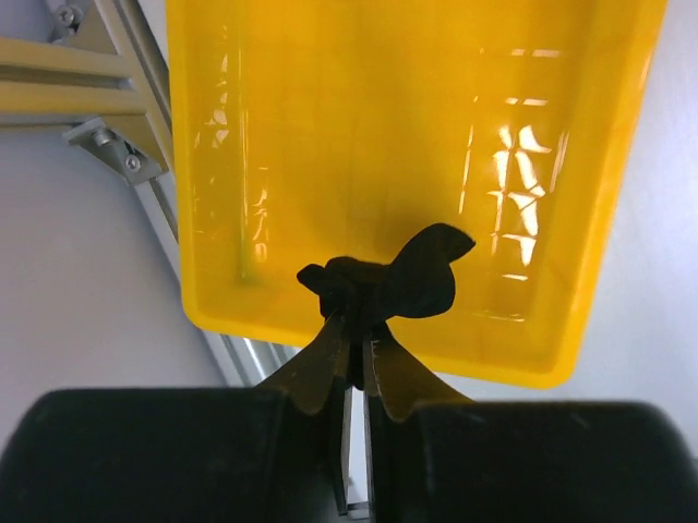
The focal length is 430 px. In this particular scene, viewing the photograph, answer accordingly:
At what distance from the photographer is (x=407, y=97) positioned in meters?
0.275

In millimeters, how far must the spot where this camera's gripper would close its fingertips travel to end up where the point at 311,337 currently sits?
130

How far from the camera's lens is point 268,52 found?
0.943 ft

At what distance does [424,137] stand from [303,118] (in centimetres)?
8.5

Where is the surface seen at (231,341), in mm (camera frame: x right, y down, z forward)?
(-101, 65, 350)

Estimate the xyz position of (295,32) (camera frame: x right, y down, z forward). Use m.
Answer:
(-0.039, -0.152, 0.279)

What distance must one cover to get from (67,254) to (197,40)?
155 mm

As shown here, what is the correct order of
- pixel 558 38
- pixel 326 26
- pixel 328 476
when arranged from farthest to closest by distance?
pixel 326 26 > pixel 558 38 > pixel 328 476

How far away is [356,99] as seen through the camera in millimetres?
283

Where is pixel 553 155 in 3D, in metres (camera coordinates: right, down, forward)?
(0.123, -0.066, 0.263)

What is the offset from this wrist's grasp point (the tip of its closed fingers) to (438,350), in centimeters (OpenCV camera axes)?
(5.2, 3.6, 11.5)

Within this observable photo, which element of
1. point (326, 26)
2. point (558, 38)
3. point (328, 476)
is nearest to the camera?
point (328, 476)

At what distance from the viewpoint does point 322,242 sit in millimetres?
316

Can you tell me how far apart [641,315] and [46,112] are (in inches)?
14.89

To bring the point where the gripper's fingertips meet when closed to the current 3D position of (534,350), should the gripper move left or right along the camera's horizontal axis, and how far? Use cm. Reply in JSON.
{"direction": "right", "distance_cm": 10.9}

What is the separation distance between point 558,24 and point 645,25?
0.064 meters

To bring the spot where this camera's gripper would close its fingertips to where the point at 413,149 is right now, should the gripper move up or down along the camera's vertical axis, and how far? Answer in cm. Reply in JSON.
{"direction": "up", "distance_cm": 9.4}

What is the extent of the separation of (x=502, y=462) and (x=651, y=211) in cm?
29.5

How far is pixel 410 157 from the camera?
285mm

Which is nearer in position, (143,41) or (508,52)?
(508,52)

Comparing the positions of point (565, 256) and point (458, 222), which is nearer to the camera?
point (565, 256)

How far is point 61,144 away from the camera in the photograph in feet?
0.892

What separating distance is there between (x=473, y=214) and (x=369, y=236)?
2.91 inches

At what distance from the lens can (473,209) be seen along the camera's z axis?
0.284 m

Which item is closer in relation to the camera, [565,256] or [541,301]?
[565,256]

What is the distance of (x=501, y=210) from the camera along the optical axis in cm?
28.0

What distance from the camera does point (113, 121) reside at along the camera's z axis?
10.38 inches
